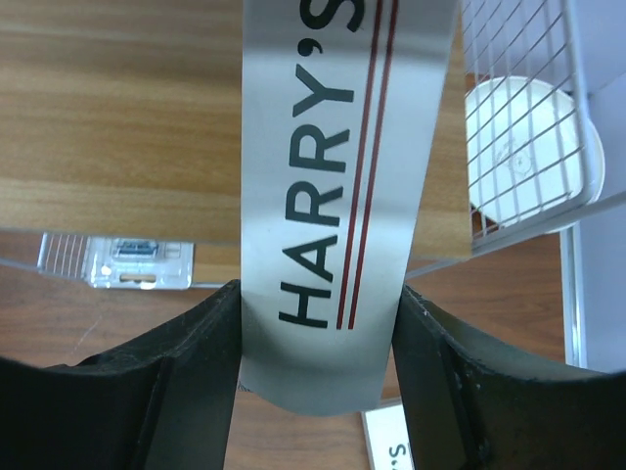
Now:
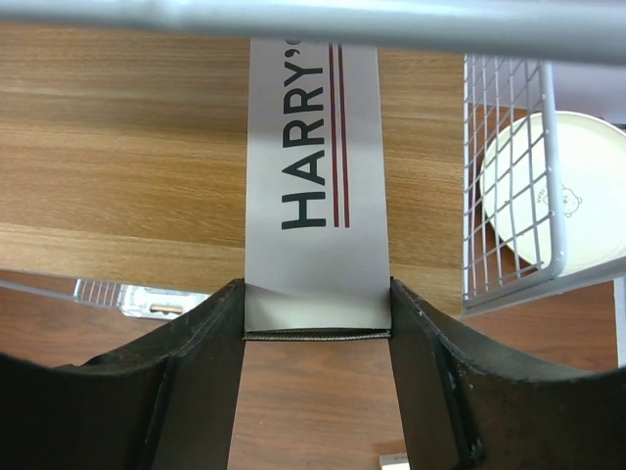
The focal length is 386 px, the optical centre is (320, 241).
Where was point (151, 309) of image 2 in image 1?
[120, 279]
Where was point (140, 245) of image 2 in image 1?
[147, 197]
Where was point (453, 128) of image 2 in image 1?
[454, 80]
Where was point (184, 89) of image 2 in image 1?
[179, 32]
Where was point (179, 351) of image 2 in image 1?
on the gripper
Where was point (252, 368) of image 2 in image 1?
hidden
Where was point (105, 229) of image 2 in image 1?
[105, 182]
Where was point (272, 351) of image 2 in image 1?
hidden
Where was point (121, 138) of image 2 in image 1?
[113, 84]
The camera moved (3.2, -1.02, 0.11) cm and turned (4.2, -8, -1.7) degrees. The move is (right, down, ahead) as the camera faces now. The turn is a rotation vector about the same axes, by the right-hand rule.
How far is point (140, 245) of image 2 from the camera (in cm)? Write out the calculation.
In image 1: (147, 197)
Lens distortion: small
With the camera's turn undone = (147, 197) rotated by (-4.2, 8, 1.7) degrees = (210, 223)
Disparity in x = 210 − 140 = 70 px
Pixels from centre = 210 − 320 = -110 px
Depth = (focal length × move right − pixels from centre × move ahead) ÷ disparity = (386 × 3.2 − (-110) × 0.11) ÷ 70 = (1235.2 − (-12.1)) ÷ 70 = 1247.3 ÷ 70 = 17.8 cm
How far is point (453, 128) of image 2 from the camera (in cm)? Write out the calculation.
In image 1: (454, 80)
Lens distortion: small
With the camera's turn undone = (454, 80) rotated by (-4.2, 8, 1.7) degrees = (518, 109)
Disparity in x = 518 − 453 = 65 px
Pixels from centre = 518 − 320 = 198 px
Depth = (focal length × move right − pixels from centre × move ahead) ÷ disparity = (386 × 3.2 − 198 × 0.11) ÷ 65 = (1235.2 − 21.78) ÷ 65 = 1213.42 ÷ 65 = 18.7 cm
